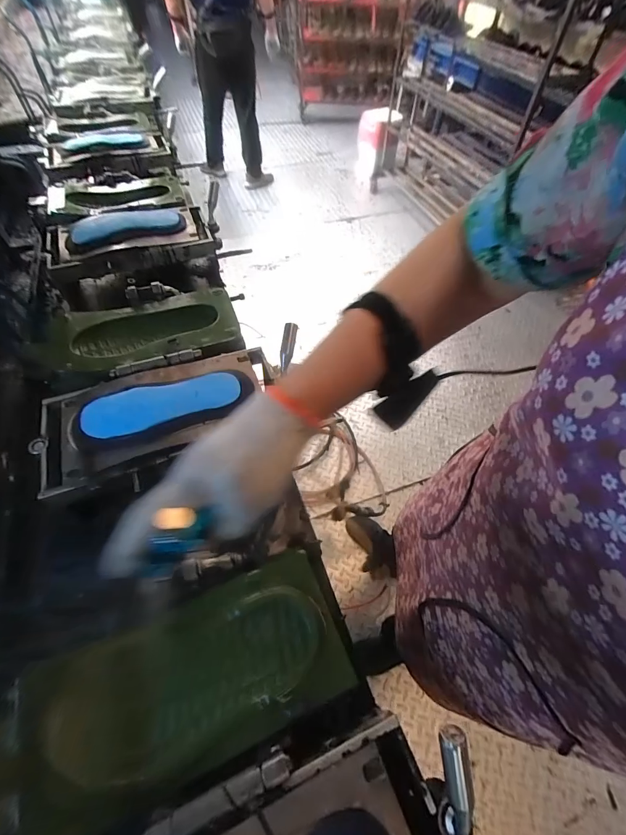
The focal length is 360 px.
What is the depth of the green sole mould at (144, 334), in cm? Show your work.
Endpoints: (67, 344), (236, 316)
Real span ≈ 35.0 cm
Apparent span = sqrt((236 - 67)^2 + (344 - 316)^2) = 171 px
Depth = focal length * real span / apparent span = 360 * 35.0 / 171 = 73.7 cm
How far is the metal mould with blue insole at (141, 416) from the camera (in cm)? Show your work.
Endpoints: (29, 451), (272, 376)
Real span ≈ 43.3 cm
Apparent span = sqrt((272 - 29)^2 + (451 - 376)^2) = 254 px
Depth = focal length * real span / apparent span = 360 * 43.3 / 254 = 61.4 cm
